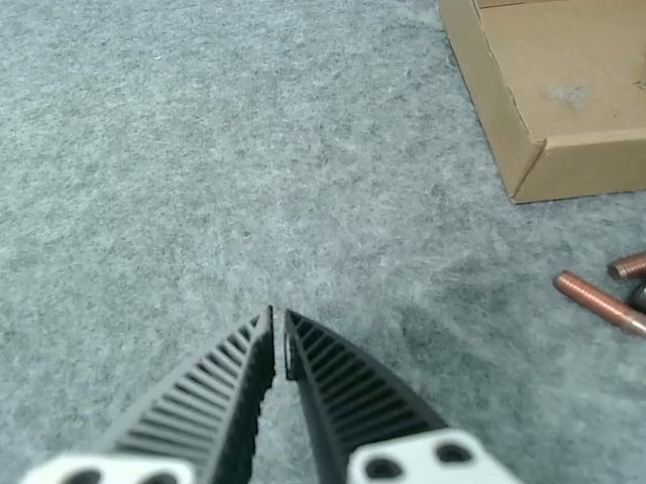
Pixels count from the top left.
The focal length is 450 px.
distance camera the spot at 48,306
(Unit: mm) About 188 mm
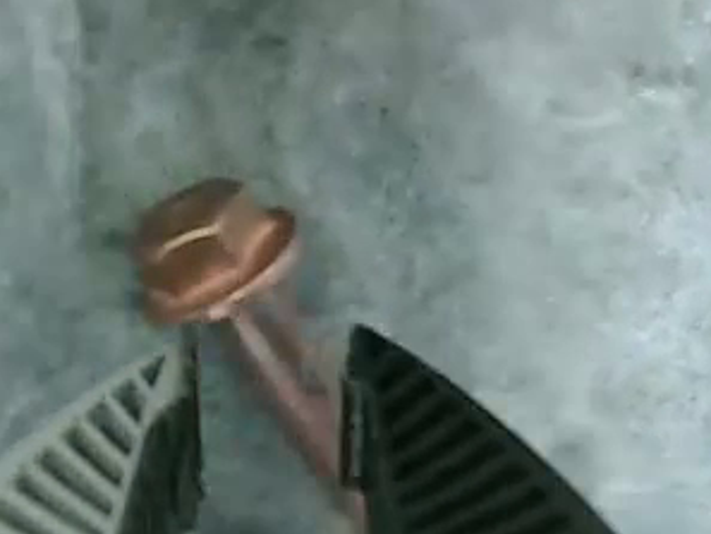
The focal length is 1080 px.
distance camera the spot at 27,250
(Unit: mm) About 119 mm
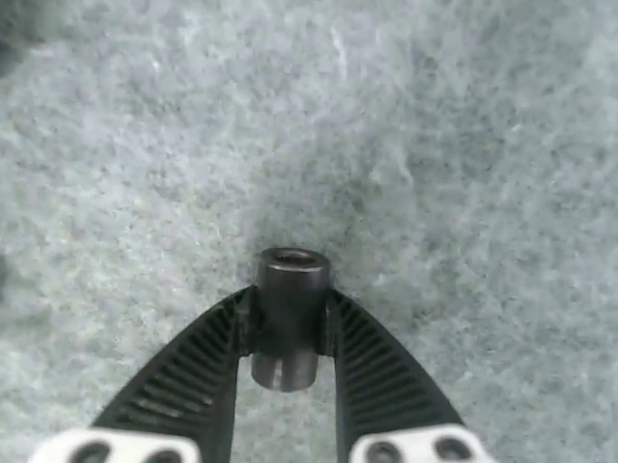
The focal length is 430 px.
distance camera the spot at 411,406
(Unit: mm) About 85 mm
